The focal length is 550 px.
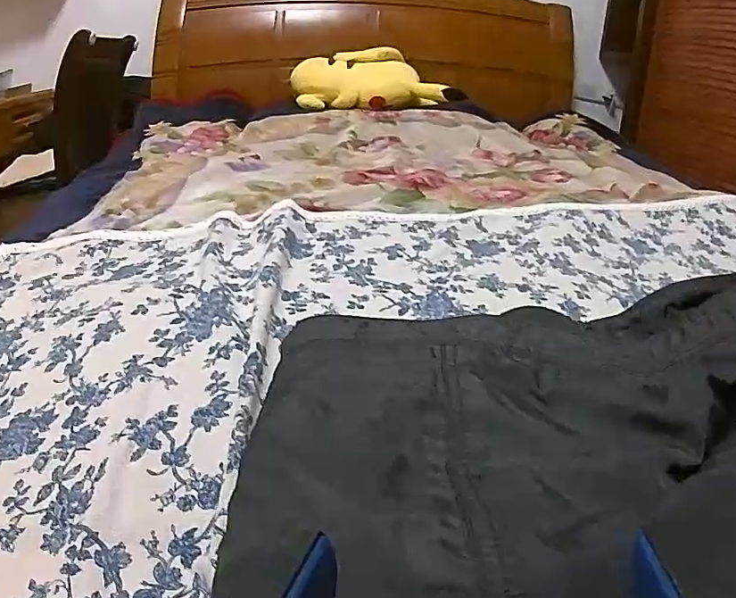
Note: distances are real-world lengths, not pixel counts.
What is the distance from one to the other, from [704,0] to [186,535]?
175.3 cm

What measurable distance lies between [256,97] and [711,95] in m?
1.382

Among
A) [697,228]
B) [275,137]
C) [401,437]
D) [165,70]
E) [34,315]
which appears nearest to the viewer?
[401,437]

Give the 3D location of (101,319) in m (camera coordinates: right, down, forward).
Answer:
(-0.242, 0.008, 0.457)

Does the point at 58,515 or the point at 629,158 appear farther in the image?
the point at 629,158

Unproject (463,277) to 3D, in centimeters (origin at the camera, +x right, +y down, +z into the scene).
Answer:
(9.4, -2.2, 54.7)

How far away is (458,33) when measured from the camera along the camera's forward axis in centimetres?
179.6

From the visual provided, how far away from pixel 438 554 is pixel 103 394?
11.40 inches

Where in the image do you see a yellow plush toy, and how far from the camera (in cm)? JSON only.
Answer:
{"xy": [361, 76], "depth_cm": 161.3}

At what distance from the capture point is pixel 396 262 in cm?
58.6

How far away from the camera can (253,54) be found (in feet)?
5.633

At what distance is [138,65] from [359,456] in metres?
1.990

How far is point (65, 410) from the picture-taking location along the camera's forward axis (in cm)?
34.3

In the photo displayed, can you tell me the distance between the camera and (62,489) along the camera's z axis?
27.2 cm

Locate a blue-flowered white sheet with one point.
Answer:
[4, 386]

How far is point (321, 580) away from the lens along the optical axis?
99 mm

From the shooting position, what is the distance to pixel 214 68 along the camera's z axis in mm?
1708

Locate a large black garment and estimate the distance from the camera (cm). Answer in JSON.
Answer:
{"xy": [497, 519], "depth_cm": 17.6}

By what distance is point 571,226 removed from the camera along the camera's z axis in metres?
0.702

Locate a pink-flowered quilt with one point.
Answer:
[389, 161]

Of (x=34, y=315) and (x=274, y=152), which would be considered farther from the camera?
(x=274, y=152)
